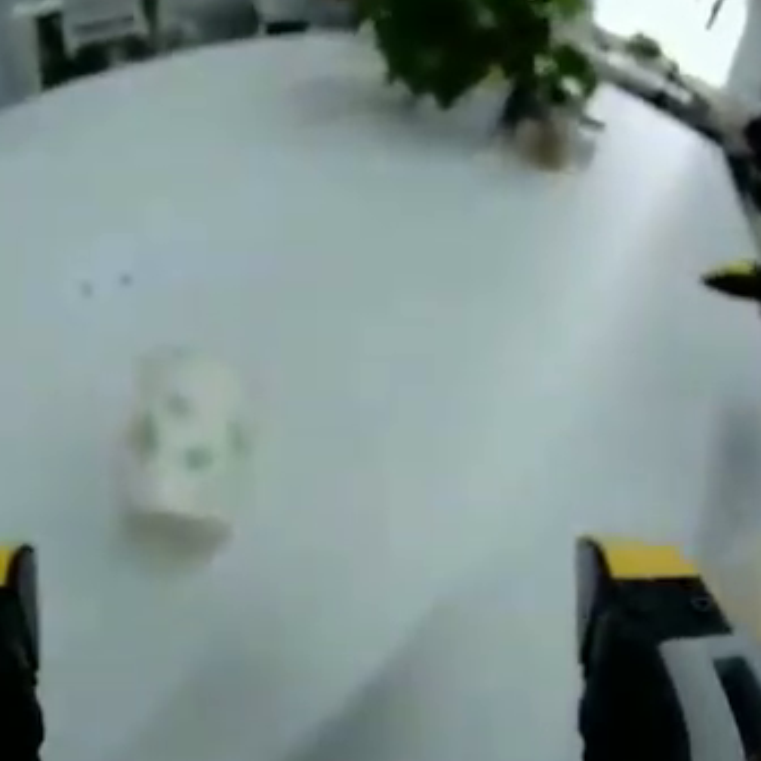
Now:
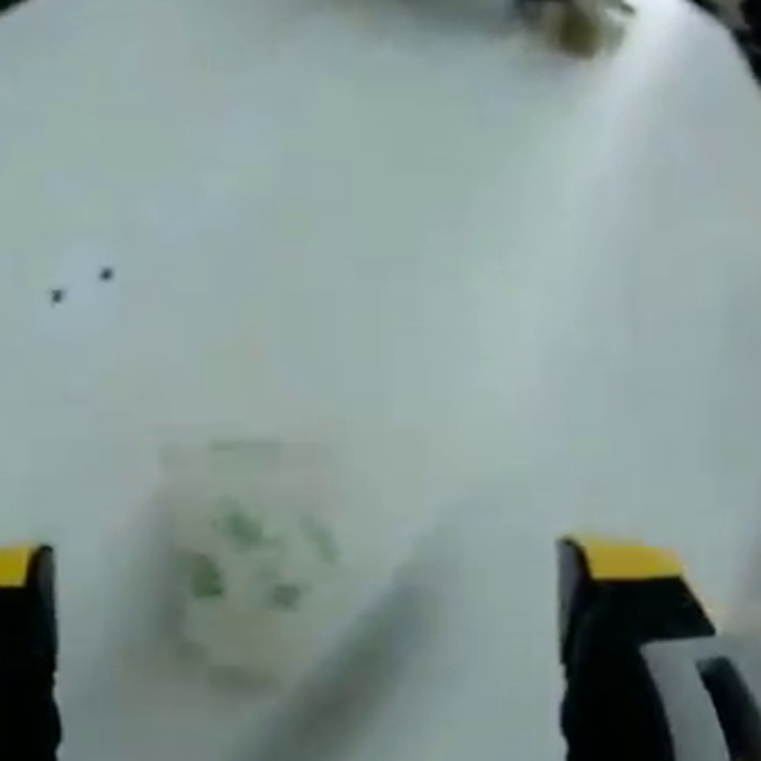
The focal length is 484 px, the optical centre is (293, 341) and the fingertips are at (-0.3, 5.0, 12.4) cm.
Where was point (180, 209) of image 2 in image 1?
[189, 252]
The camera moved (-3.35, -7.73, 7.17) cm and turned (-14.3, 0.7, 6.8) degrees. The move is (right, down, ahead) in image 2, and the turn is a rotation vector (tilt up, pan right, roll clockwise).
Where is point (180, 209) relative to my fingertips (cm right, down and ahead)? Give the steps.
Match in image 1: (189, 252)
Lens distortion: small
Corrected for the turn = (189, 252) rotated by (14.3, -0.7, -6.8) degrees = (156, 133)
Disparity in y = 133 − 209 = -76 px
Pixels from centre = 133 − 341 = -208 px
Depth = (focal length × move down − pixels from centre × move ahead) ÷ disparity = (484 × (-7.73) − (-208) × 7.17) ÷ (-76) = (-3741.32 − (-1491.36)) ÷ (-76) = -2249.96 ÷ (-76) = 29.6 cm
Right of the camera ≈ -7.3 cm
Down from the camera ≈ -8.5 cm
From the fingertips = (right, down, depth) − fingertips = (-7.3, -8.5, 29.6) − (-0.3, 5.0, 12.4) = (-7.0, -13.5, 17.2) cm
Between the fingers? no
